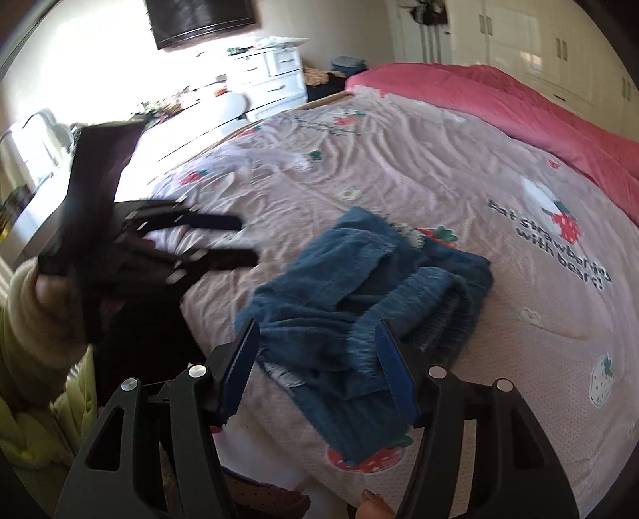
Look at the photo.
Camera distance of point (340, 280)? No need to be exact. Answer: Maybe 19 centimeters.
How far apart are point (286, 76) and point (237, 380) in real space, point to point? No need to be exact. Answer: Roughly 186 centimeters in a straight line.
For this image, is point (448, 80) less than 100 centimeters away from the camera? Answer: Yes
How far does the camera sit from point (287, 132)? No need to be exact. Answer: Depth: 59 centimeters.
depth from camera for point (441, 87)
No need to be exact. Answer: About 57 centimeters from the camera.
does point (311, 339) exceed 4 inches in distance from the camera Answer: Yes
